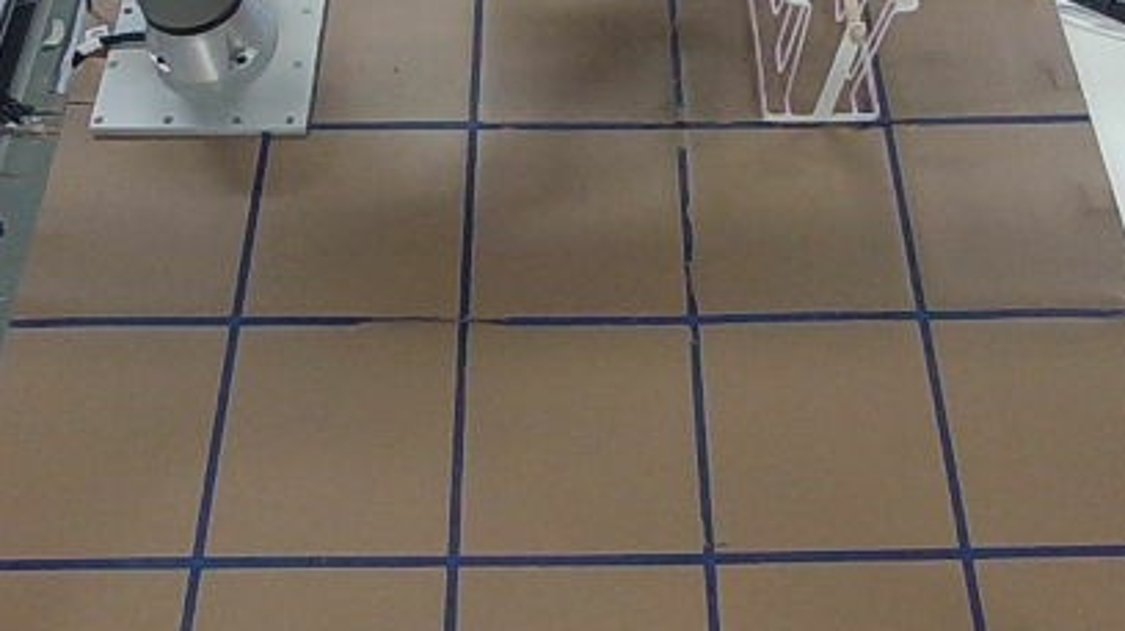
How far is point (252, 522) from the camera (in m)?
0.964
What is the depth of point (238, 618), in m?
0.924
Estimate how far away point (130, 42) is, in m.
1.220
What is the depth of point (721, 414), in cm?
101.0
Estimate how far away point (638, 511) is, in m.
0.964
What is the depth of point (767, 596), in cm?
92.8
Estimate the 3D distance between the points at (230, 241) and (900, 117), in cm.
76.9
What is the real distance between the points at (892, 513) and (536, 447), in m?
0.343
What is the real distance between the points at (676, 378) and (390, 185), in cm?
38.5
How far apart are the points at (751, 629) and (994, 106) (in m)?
0.651
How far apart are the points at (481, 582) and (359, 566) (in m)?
0.113
